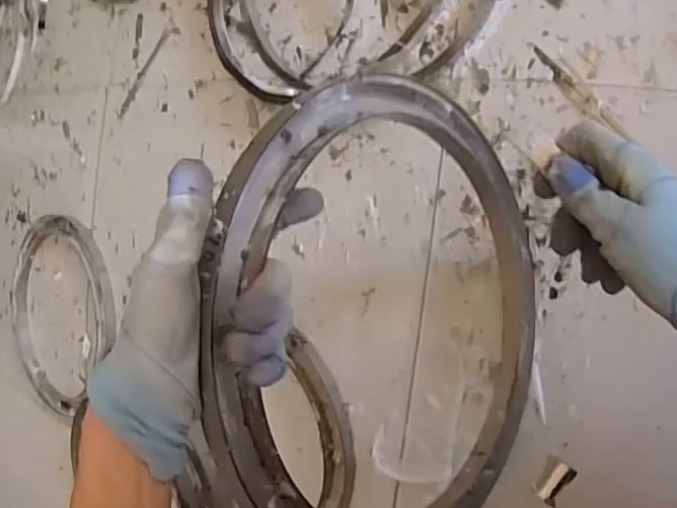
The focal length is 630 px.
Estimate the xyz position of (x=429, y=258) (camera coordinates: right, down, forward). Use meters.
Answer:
(0.091, 0.005, 0.624)

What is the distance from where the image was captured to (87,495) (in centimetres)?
28.2

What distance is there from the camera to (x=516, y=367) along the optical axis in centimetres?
53.2

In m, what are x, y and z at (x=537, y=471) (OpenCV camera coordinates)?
(0.190, 0.213, 0.558)

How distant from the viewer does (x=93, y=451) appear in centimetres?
28.6

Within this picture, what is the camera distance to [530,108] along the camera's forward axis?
1.829ft

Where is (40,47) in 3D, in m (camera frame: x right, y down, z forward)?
(-0.609, -0.408, 1.109)

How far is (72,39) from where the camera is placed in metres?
1.03

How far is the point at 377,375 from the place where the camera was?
0.66 m

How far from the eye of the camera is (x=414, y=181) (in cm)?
63.2

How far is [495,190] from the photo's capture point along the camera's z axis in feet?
1.68

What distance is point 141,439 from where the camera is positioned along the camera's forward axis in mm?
291
